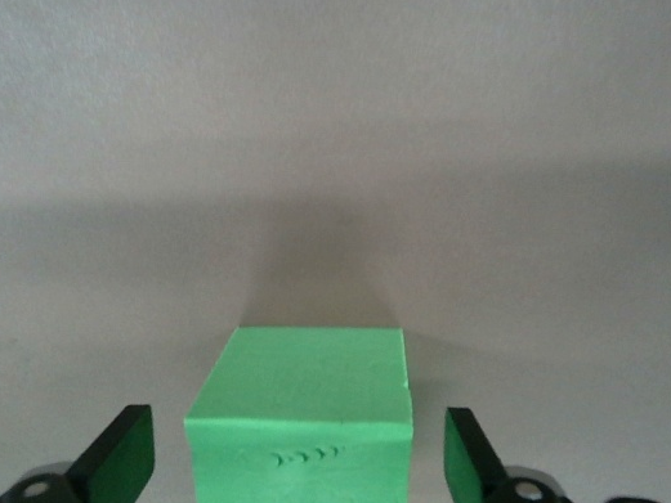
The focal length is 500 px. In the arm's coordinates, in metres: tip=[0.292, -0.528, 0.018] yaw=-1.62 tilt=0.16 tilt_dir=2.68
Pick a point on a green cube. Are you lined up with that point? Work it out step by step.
Green cube: at (303, 449)
Where the gripper would land: (298, 435)
Offset right in the image ≈ 0.006 m
Offset up in the image ≈ 0.019 m (measured in the arm's xy plane; from this camera angle, the point appears below the landing spot)
Image right, in the arm's axes = (cos(yaw), sin(yaw)) = (cos(-1.62), sin(-1.62)) = (-0.049, -0.999)
Image up, in the arm's axes = (-sin(yaw), cos(yaw)) = (0.999, -0.049)
Move = offset right · image right + offset up · image up = 0.006 · (-0.049, -0.999) + 0.019 · (0.999, -0.049) = (0.019, -0.007) m
New position = tip + move = (0.292, -0.528) + (0.019, -0.007) = (0.311, -0.535) m
Distance to move = √(0.019² + (-0.007)²) = 0.02025 m
Lined up (within 0.02 m)? 0.02025 ≥ 0.02, so no
